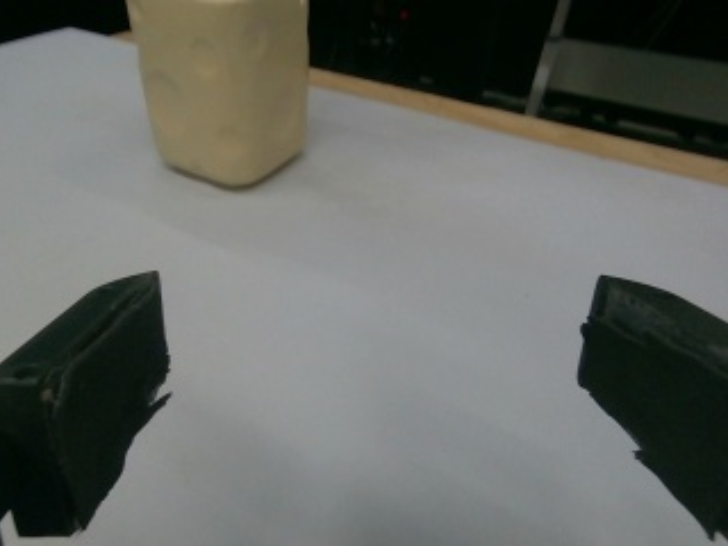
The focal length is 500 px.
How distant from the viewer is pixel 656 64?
4.823 ft

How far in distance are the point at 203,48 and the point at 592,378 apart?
0.787 ft

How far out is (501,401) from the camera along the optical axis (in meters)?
0.200

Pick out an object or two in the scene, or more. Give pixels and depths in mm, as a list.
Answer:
- cream holder [221, 87]: 259 mm

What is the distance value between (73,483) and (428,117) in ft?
1.301

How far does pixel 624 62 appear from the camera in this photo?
1496 mm

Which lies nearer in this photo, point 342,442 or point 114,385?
point 114,385

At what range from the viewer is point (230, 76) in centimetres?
25.6

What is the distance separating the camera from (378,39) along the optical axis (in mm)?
1765

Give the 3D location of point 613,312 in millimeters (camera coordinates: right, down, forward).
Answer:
(42, 7, 88)

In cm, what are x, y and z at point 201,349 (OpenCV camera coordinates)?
(-7.0, 3.3, 20.7)

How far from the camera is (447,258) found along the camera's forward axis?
0.269 metres

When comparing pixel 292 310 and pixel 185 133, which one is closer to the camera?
pixel 292 310

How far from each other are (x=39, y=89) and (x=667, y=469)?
514 mm

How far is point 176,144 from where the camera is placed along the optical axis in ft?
0.977

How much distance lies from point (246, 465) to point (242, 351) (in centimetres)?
5.2

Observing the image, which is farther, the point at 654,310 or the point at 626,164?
the point at 626,164

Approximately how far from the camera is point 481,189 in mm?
326
